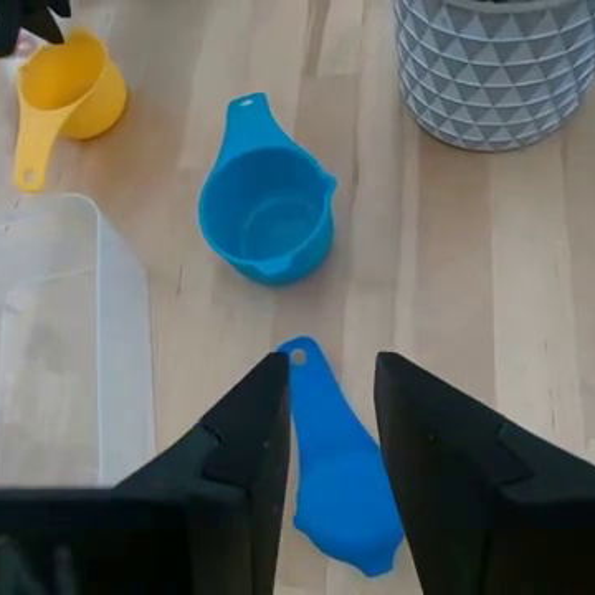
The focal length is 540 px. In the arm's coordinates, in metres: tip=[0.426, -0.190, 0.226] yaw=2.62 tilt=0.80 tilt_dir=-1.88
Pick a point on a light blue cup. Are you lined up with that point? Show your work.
Light blue cup: pixel (266, 220)
Spot straight below the gripper: (379, 481)
Offset right in the picture ≈ -0.066 m
Offset up in the picture ≈ 0.172 m
Picture right, in the arm's axes = (cos(yaw), sin(yaw)) = (cos(2.62), sin(2.62)) = (-0.867, 0.498)
Picture up, in the arm's axes = (-sin(yaw), cos(yaw)) = (-0.498, -0.867)
Move = offset right * picture right + offset up * picture up = -0.066 * (-0.867, 0.498) + 0.172 * (-0.498, -0.867) = (-0.028, -0.182) m
Goal = tip + move = (0.426, -0.190) + (-0.028, -0.182) = (0.398, -0.372) m
Distance to move = sqrt((-0.028)^2 + (-0.182)^2) = 0.184 m
Lined up (within 0.02 m)? 0.184 >= 0.02, so no
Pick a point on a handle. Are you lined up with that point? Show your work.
Handle: pixel (38, 123)
Spot straight below the gripper: (379, 481)
Offset right in the picture ≈ -0.241 m
Offset up in the picture ≈ 0.261 m
Picture right, in the arm's axes = (cos(yaw), sin(yaw)) = (cos(2.62), sin(2.62)) = (-0.867, 0.498)
Picture up, in the arm's axes = (-sin(yaw), cos(yaw)) = (-0.498, -0.867)
Move = offset right * picture right + offset up * picture up = -0.241 * (-0.867, 0.498) + 0.261 * (-0.498, -0.867) = (0.079, -0.346) m
Goal = tip + move = (0.426, -0.190) + (0.079, -0.346) = (0.505, -0.536) m
Distance to move = sqrt(0.079^2 + (-0.346)^2) = 0.355 m
Lined up (within 0.02 m)? 0.355 >= 0.02, so no
